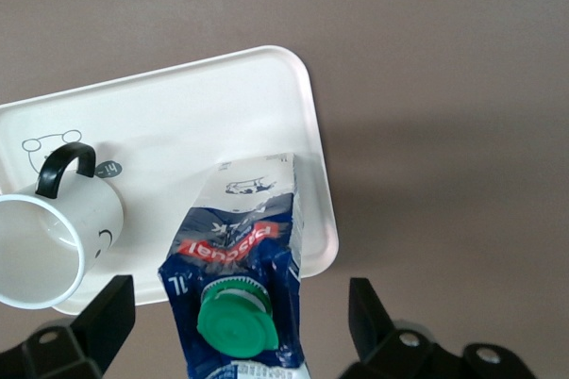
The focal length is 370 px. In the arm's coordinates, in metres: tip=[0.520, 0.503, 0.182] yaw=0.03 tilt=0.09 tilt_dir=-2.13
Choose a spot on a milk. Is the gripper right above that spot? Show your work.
Milk: at (241, 281)
Where the gripper would land: (245, 286)
Offset right in the picture ≈ -0.001 m
Offset up in the picture ≈ 0.006 m
Picture right, in the arm's axes = (cos(yaw), sin(yaw)) = (cos(0.03), sin(0.03)) = (1.000, 0.030)
Picture up, in the arm's axes = (-sin(yaw), cos(yaw)) = (-0.030, 1.000)
Move = offset right × picture right + offset up × picture up = -0.001 × (1.000, 0.030) + 0.006 × (-0.030, 1.000) = (-0.001, 0.006) m
Target = tip + move = (0.520, 0.503) + (-0.001, 0.006) = (0.519, 0.509) m
Distance to move = √((-0.001)² + 0.006²) = 0.006 m
Lined up (within 0.02 m)? 0.006 < 0.02, so yes
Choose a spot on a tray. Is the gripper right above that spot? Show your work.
Tray: at (192, 115)
Where the gripper would land: (245, 286)
Offset right in the picture ≈ -0.066 m
Offset up in the picture ≈ 0.061 m
Picture right, in the arm's axes = (cos(yaw), sin(yaw)) = (cos(0.03), sin(0.03)) = (1.000, 0.030)
Picture up, in the arm's axes = (-sin(yaw), cos(yaw)) = (-0.030, 1.000)
Move = offset right × picture right + offset up × picture up = -0.066 × (1.000, 0.030) + 0.061 × (-0.030, 1.000) = (-0.068, 0.059) m
Target = tip + move = (0.520, 0.503) + (-0.068, 0.059) = (0.452, 0.562) m
Distance to move = √((-0.068)² + 0.059²) = 0.090 m
Lined up (within 0.02 m)? 0.090 ≥ 0.02, so no
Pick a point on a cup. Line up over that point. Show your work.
Cup: at (45, 242)
Where the gripper would land: (245, 286)
Offset right in the picture ≈ -0.212 m
Offset up in the picture ≈ -0.058 m (measured parallel to the ground, though from here the point appears above the landing spot)
Picture right, in the arm's axes = (cos(yaw), sin(yaw)) = (cos(0.03), sin(0.03)) = (1.000, 0.030)
Picture up, in the arm's axes = (-sin(yaw), cos(yaw)) = (-0.030, 1.000)
Move = offset right × picture right + offset up × picture up = -0.212 × (1.000, 0.030) + (-0.058) × (-0.030, 1.000) = (-0.210, -0.064) m
Target = tip + move = (0.520, 0.503) + (-0.210, -0.064) = (0.310, 0.439) m
Distance to move = √((-0.210)² + (-0.064)²) = 0.220 m
Already lined up (within 0.02 m)? 0.220 ≥ 0.02, so no
